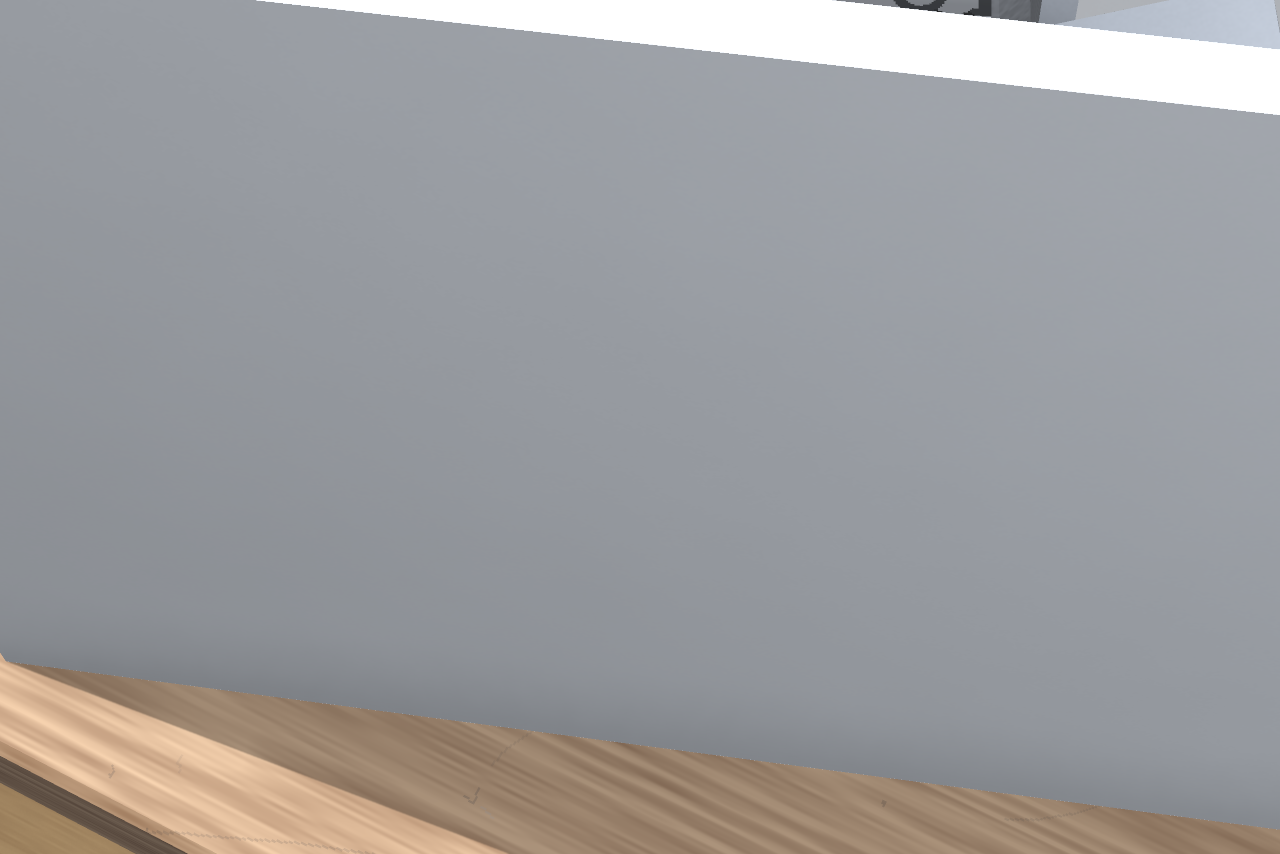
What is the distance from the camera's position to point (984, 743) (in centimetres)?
43.0

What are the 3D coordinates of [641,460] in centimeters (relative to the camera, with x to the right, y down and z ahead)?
(0.0, 0.5, 34.8)

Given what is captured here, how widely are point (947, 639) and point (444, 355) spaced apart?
0.104m

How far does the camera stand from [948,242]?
28.5 cm

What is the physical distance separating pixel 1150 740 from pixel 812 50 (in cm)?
19.5

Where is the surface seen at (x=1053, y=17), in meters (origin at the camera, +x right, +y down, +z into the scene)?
(0.073, -0.072, 0.451)

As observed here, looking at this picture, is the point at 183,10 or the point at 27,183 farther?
the point at 27,183

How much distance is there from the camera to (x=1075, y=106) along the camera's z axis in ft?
0.845

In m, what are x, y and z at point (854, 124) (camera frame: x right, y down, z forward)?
(0.022, -0.032, 0.266)

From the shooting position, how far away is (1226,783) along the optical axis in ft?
1.413

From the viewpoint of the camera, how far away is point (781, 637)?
1.311ft

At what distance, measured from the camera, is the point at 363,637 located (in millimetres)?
427

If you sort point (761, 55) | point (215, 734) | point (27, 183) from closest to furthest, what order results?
point (761, 55)
point (27, 183)
point (215, 734)

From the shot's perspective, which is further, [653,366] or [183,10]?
[653,366]

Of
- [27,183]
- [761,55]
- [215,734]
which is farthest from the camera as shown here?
[215,734]

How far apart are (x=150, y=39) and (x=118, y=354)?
8.0cm

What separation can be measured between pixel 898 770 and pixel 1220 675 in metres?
0.078

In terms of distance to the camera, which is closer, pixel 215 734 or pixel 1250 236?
pixel 1250 236

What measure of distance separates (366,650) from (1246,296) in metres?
0.193

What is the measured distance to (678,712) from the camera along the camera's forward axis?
0.438m

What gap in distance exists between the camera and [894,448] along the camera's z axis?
13.14 inches

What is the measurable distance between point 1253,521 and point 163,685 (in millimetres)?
212

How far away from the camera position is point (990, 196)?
0.275m
